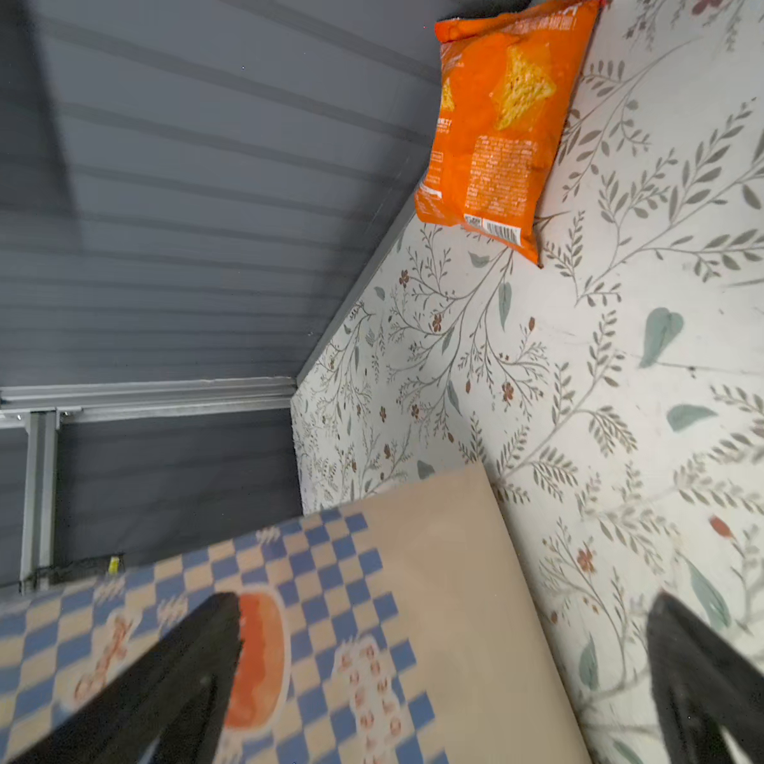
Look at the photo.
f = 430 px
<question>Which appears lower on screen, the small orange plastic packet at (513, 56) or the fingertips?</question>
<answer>the fingertips</answer>
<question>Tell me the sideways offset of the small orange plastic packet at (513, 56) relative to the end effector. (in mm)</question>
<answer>45 millimetres right</answer>
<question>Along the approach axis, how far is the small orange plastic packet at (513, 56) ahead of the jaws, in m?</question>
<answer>0.238 metres</answer>
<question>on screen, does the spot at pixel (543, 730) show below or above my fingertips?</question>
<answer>below</answer>
